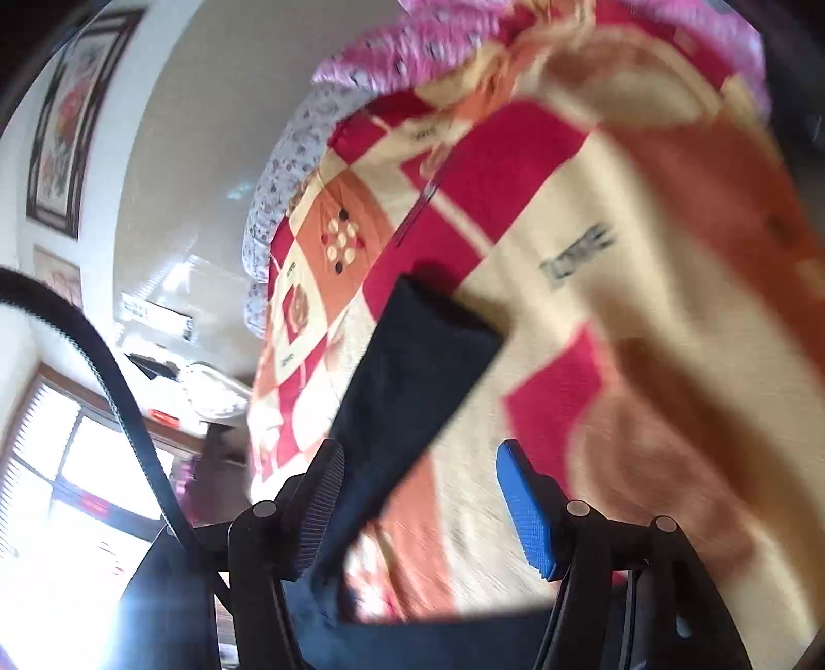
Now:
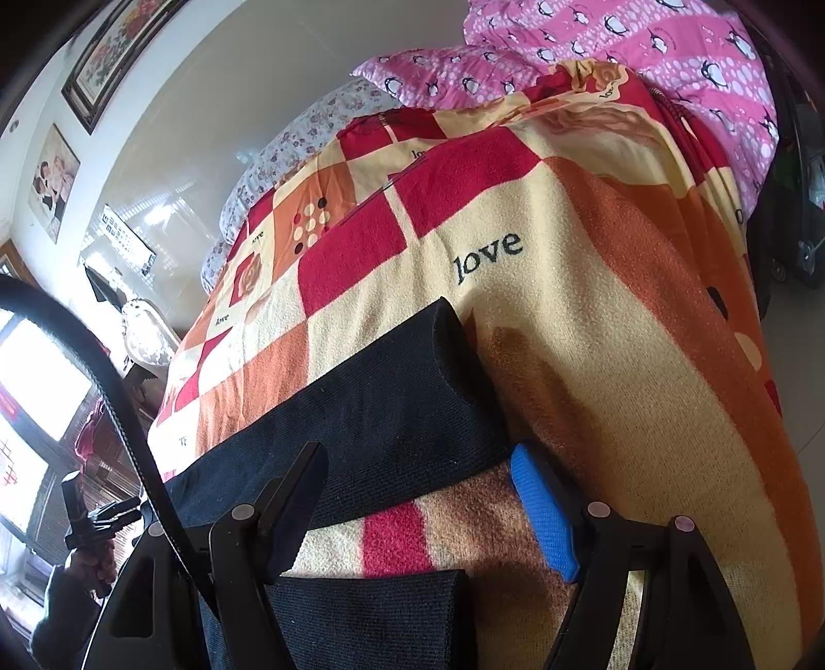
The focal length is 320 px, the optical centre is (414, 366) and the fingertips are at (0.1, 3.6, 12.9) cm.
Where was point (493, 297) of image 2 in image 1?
[601, 302]
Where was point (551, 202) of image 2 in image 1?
[624, 179]
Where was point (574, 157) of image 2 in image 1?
[614, 116]
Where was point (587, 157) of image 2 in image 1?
[621, 110]
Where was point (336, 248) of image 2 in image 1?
[401, 271]
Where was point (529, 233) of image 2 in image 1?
[612, 220]
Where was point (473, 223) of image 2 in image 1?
[548, 219]
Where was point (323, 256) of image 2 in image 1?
[391, 285]
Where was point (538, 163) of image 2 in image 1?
[587, 136]
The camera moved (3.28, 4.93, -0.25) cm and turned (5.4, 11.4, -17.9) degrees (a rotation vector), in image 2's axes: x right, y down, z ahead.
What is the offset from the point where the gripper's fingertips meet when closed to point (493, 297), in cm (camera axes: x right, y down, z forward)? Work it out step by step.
In image 1: (601, 302)
Lens distortion: large, but it has little effect on this depth
Without the rotation = (601, 302) rotated by (-5.4, -11.4, 17.9) degrees = (528, 382)
Shift in y = 382 - 297 = 85 px
Pixels from centre = 382 - 366 = 16 px
Depth = (focal length * move down - pixels from centre * move ahead) / shift = (320 * 4.93 - 16 * (-0.25)) / 85 = (1577.6 - (-4)) / 85 = 1581.6 / 85 = 18.6 cm
Right of the camera: about 4.8 cm
Down from the camera: about -4.2 cm
From the fingertips = (right, down, depth) - fingertips = (4.8, -4.2, 18.6) - (0.1, 3.6, 12.9) = (4.7, -7.8, 5.7) cm
Between the fingers? no
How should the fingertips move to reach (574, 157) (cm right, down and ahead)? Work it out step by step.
In image 1: (614, 116)
Lens distortion: large, but it has little effect on this depth
Without the rotation = (614, 116) rotated by (-5.4, -11.4, 17.9) degrees = (577, 236)
Shift in y = 236 - 157 = 79 px
Pixels from centre = 236 - 366 = -130 px
Depth = (focal length * move down - pixels from centre * move ahead) / shift = (320 * 4.93 - (-130) * (-0.25)) / 79 = (1577.6 - 32.5) / 79 = 1545.1 / 79 = 19.6 cm
Right of the camera: about 13.1 cm
Down from the camera: about -17.2 cm
From the fingertips = (right, down, depth) - fingertips = (13.1, -17.2, 19.6) - (0.1, 3.6, 12.9) = (13.0, -20.8, 6.7) cm
Between the fingers? no
